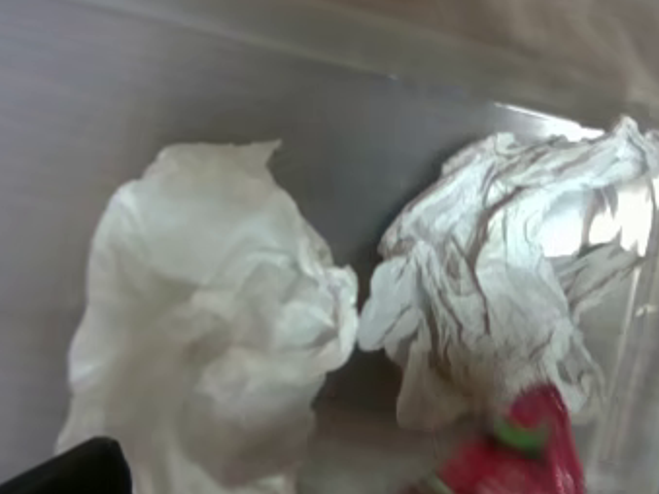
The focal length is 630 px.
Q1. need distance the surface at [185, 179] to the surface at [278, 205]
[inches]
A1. My estimate is 0.9 in.

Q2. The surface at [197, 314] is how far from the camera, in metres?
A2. About 0.157 m.

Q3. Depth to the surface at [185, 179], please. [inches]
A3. It's about 6.3 in away.

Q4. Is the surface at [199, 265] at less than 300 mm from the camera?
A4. Yep

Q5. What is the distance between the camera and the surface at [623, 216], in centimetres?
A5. Its depth is about 17.6 cm.

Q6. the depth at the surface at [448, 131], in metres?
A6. Around 0.188 m.

